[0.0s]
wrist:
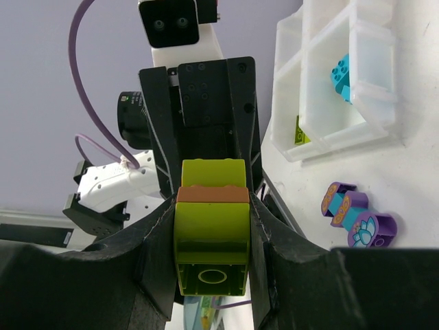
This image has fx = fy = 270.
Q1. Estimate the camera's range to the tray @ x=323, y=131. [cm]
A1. 45.0 cm

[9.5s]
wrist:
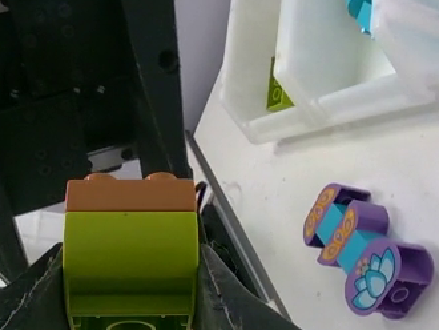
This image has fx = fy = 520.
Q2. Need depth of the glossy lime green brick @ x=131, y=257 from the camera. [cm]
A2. 11.9 cm

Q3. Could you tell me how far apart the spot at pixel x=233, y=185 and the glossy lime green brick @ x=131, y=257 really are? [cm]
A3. 56.9 cm

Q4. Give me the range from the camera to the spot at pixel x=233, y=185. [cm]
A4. 68.6 cm

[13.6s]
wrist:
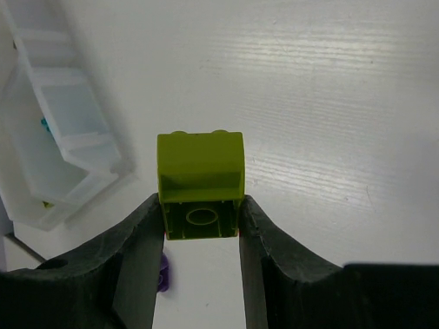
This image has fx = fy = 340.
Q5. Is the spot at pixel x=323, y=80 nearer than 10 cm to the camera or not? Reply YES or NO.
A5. NO

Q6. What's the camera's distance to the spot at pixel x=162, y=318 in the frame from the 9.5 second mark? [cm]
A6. 13.5 cm

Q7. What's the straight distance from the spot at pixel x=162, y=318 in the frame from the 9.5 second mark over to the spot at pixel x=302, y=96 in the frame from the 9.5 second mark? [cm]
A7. 36.9 cm

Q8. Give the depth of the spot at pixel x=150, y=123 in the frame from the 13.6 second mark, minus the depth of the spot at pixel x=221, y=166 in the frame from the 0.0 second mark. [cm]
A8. 27.3 cm

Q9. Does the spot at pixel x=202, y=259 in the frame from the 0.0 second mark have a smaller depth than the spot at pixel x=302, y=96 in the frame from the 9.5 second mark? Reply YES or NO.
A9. YES

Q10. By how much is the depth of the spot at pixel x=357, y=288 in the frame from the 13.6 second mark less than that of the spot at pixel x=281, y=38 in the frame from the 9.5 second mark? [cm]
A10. 45.2 cm

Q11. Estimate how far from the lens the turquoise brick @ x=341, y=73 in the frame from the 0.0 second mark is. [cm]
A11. 42.9 cm

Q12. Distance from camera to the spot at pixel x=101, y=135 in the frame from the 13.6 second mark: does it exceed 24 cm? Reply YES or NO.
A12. YES

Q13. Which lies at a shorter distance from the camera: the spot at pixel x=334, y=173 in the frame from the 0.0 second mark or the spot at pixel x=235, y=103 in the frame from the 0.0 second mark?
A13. the spot at pixel x=235, y=103 in the frame from the 0.0 second mark

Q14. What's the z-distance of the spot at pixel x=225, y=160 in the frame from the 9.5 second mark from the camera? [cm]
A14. 72.1 cm

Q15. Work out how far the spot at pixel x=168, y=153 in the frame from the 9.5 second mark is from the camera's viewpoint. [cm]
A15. 18.6 cm

